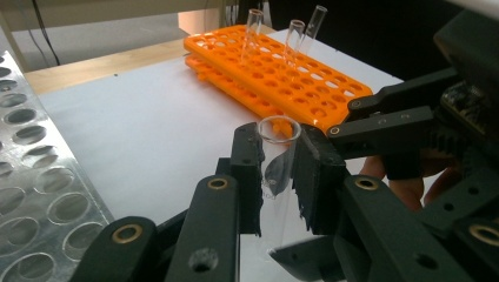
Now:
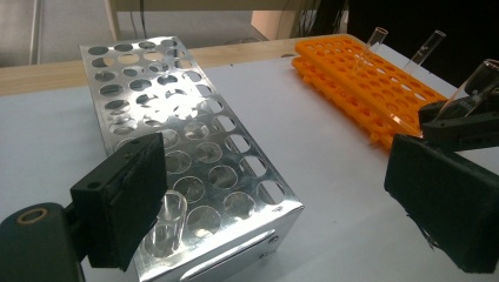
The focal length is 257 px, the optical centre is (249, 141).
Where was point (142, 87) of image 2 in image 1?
out of view
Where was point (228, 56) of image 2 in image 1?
[119, 65]
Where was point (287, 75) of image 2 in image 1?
[183, 76]
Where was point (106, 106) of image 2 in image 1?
out of view
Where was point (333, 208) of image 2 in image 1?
hidden
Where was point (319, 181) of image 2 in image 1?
hidden
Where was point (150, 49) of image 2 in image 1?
out of view
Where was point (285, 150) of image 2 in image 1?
[173, 164]
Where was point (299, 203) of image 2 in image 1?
hidden
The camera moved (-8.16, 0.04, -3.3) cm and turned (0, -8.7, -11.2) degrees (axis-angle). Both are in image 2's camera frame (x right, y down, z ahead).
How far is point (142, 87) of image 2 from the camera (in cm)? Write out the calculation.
In image 1: out of view, so can't triangulate
Estimated depth: about 22.1 cm
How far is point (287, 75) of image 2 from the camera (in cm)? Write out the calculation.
In image 1: (183, 76)
Lens distortion: small
Corrected for the turn = (183, 76) rotated by (0, 8.7, 11.2) degrees = (237, 70)
Parallax in x = 237 - 287 = -50 px
Pixels from centre = 237 - 249 = -12 px
Depth = (focal length * move right - pixels from centre * move ahead) / parallax = (257 * (-8.16) - (-12) * (-3.3)) / (-50) = (-2097.12 - 39.6) / (-50) = -2136.72 / (-50) = 42.7 cm
